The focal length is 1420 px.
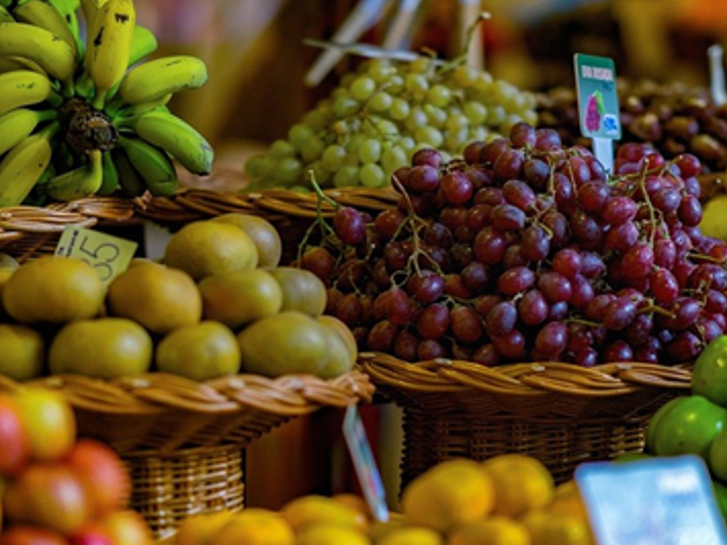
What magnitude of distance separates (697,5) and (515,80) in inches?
39.2

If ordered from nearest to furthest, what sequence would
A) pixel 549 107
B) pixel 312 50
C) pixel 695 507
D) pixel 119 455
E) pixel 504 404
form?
pixel 695 507 → pixel 119 455 → pixel 504 404 → pixel 549 107 → pixel 312 50

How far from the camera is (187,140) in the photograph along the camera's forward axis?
81.0 inches

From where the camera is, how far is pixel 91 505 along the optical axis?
3.88ft

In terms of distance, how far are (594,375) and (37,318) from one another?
71 cm

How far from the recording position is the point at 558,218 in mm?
1908

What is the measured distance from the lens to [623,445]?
1948 mm

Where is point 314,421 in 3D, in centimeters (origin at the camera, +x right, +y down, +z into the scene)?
(-10, 29, 280)

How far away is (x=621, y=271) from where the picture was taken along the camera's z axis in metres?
1.91

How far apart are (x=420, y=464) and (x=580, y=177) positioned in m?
0.45

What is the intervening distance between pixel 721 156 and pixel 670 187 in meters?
0.72

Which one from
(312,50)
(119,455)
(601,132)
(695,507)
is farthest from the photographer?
(312,50)

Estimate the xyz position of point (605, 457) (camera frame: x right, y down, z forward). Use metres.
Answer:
(0.33, 0.25, 1.93)

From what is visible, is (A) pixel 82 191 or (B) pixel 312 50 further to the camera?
(B) pixel 312 50

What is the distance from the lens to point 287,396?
4.90 feet

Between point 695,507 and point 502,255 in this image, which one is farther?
point 502,255

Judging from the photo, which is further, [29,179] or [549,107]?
[549,107]

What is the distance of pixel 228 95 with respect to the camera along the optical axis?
4.27 m

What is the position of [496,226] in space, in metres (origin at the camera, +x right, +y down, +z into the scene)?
(0.18, -0.06, 1.90)

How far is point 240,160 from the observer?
3.68 metres

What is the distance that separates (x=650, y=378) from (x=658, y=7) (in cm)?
432

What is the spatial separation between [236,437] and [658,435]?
515mm

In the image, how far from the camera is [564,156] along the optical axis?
6.47 ft
